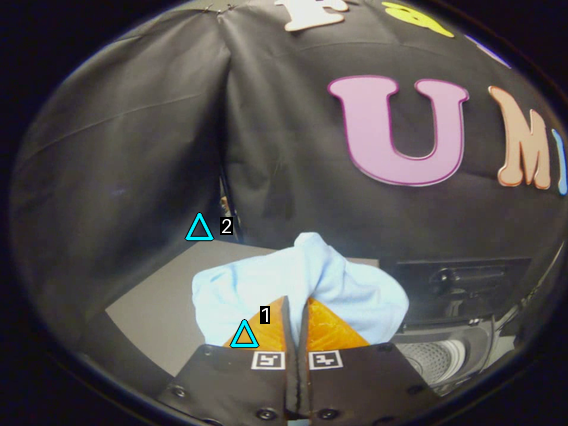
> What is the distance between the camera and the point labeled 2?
Depth: 45.8 centimetres.
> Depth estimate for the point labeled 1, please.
Its depth is about 8.2 centimetres.
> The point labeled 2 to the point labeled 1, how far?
I get 42.4 centimetres.
